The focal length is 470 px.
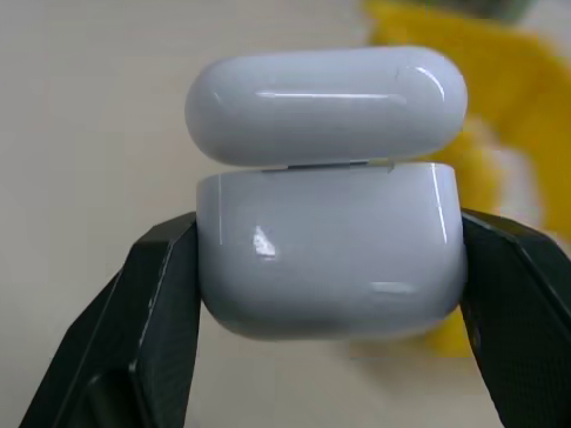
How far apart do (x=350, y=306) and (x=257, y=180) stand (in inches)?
1.13

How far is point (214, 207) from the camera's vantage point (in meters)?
0.09

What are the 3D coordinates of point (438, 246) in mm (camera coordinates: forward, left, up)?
(85, -27, -6)

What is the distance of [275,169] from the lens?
0.294ft

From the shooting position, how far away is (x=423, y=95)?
0.269 feet

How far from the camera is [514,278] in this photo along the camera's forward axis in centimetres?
7.3

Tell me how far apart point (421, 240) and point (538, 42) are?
26.6cm

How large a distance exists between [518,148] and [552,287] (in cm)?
25.9

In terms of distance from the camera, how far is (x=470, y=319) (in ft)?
0.29

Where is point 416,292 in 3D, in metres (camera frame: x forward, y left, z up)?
(0.083, -0.023, -0.014)

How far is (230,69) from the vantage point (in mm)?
84

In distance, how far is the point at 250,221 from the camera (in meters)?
0.09

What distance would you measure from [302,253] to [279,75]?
0.03 metres

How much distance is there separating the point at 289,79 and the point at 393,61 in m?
0.02

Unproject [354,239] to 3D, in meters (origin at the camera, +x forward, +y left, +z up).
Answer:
(0.085, -0.012, -0.005)

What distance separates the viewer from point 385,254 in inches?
3.30

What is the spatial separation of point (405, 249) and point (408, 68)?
33 mm

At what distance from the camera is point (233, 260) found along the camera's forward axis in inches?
3.30
